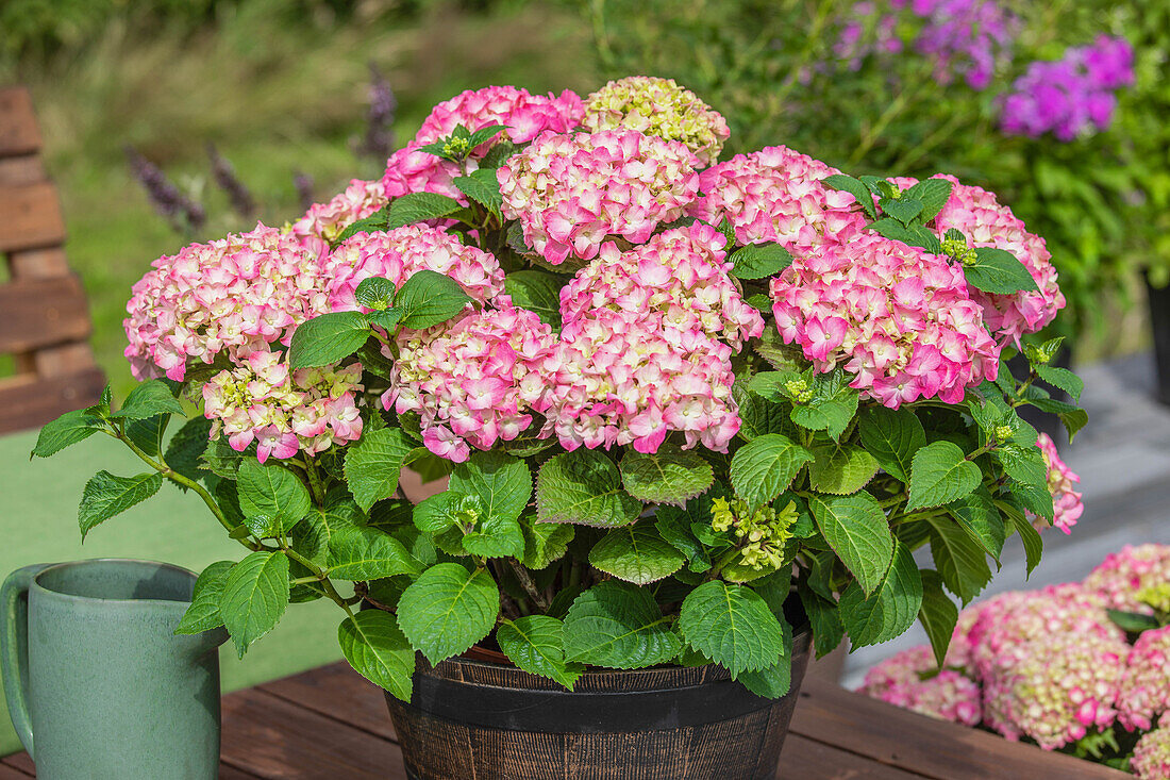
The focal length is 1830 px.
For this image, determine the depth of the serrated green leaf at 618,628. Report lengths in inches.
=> 48.3 inches
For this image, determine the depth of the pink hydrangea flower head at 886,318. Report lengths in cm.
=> 121.1 centimeters
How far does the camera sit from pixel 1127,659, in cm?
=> 162.8 centimeters
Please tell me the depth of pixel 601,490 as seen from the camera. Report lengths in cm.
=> 122.5 centimeters
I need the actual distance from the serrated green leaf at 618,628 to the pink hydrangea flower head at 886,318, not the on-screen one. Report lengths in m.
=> 0.272 meters
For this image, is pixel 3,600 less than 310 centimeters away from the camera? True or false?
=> True
